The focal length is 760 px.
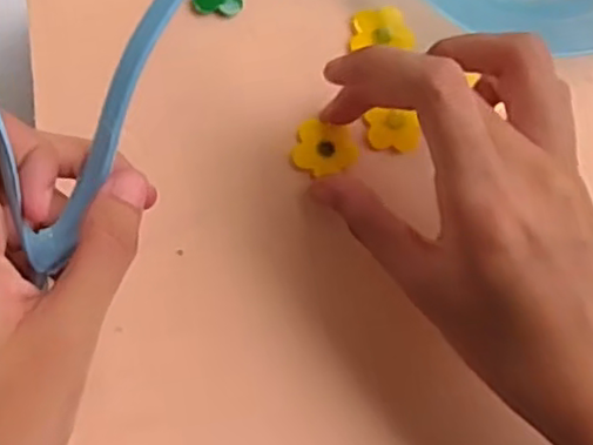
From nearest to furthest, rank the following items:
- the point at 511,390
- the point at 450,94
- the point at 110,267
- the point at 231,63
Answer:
the point at 110,267 → the point at 450,94 → the point at 511,390 → the point at 231,63

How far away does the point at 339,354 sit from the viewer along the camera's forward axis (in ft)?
0.959

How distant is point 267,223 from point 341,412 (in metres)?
0.072

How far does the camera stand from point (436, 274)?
0.254m

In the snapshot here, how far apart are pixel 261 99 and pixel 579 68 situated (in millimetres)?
123

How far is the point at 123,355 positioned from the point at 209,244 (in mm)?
50

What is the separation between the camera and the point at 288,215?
29.0 centimetres

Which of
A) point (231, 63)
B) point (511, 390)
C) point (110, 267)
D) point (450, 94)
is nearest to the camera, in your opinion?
point (110, 267)

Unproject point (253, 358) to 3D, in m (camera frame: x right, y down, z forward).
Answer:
(-0.018, 0.049, 0.289)

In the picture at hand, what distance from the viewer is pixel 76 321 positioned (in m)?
0.197

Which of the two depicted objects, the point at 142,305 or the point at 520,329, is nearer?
the point at 520,329

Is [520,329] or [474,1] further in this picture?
[474,1]

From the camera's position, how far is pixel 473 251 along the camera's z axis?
9.30 inches

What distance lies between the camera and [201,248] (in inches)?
11.15

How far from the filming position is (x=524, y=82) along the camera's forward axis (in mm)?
246

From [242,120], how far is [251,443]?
0.117 meters

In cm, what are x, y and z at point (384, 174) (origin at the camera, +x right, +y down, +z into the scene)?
(3.1, -1.9, 29.5)

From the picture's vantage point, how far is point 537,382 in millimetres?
247

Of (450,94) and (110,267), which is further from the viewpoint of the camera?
(450,94)

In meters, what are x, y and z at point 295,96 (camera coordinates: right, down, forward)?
(-0.001, -0.048, 0.290)

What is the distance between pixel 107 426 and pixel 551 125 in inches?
7.01

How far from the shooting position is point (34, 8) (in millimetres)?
263

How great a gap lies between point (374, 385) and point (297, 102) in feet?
0.347
